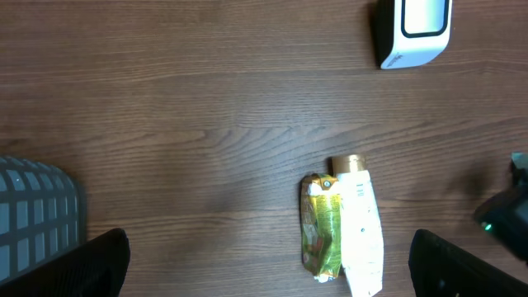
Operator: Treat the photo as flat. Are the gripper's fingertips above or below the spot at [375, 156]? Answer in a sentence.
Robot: In the photo, the gripper's fingertips are below the spot at [375, 156].
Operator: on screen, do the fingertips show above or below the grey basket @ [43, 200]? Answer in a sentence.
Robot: The fingertips appear below the grey basket @ [43, 200] in the picture.
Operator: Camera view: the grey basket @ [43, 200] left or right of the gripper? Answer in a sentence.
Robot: Relative to the end effector, the grey basket @ [43, 200] falls on the left.
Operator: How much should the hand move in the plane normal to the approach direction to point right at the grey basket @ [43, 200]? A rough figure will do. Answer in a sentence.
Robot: The gripper should go 24 cm to the left and 10 cm down.
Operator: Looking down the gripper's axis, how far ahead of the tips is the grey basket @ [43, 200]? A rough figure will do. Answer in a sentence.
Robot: Only counting the approach direction, the grey basket @ [43, 200] is forward of the fingertip plane by 16 cm.
